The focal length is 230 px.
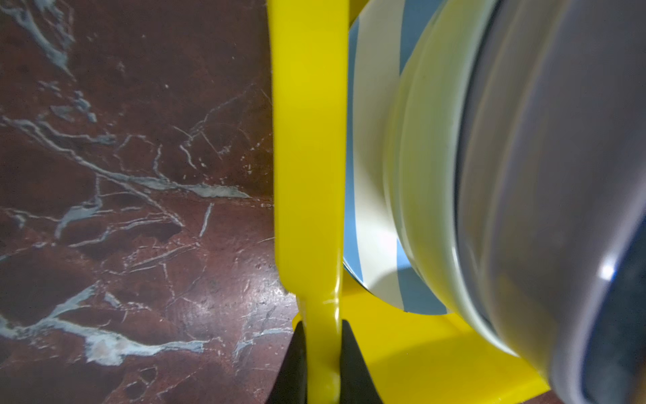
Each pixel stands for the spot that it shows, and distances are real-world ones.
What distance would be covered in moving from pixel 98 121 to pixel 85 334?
0.12m

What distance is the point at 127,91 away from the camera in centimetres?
12.4

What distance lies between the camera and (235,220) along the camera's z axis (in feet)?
0.50

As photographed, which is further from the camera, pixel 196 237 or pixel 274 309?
pixel 274 309

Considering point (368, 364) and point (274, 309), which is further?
point (274, 309)

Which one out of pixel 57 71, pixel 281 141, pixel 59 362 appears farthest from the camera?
pixel 59 362

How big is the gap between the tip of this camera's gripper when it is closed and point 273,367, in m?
0.12

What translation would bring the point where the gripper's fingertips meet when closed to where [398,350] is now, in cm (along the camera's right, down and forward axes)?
(4.4, 2.8, 3.4)

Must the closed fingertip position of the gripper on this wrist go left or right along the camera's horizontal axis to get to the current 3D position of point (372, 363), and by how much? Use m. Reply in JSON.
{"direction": "right", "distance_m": 0.027}

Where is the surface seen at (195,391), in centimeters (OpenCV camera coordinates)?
(-9.3, 12.9, 16.4)

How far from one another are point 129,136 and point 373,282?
16.2 cm

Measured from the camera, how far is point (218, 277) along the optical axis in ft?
0.51

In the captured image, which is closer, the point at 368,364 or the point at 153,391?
the point at 368,364

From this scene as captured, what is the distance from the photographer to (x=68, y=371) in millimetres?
138

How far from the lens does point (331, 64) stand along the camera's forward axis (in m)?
0.06

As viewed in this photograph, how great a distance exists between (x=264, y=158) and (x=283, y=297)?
0.10 meters

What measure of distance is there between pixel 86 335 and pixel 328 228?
0.18 m

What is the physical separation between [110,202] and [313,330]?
0.14m

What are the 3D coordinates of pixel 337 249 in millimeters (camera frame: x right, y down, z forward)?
(5, 14, 69)

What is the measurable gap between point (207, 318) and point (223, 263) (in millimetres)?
39

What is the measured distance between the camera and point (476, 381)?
0.12m

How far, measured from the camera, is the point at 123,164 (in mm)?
129

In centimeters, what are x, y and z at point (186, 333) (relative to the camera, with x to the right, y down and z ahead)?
(-9.3, 8.5, 15.6)

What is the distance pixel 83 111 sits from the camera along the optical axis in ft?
0.39

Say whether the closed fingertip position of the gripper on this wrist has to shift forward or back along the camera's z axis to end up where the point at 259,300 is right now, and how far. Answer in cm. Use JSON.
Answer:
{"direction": "forward", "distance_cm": 7.4}

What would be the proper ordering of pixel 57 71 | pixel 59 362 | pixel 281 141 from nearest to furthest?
pixel 281 141, pixel 57 71, pixel 59 362

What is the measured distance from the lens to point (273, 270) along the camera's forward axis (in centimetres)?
16.7
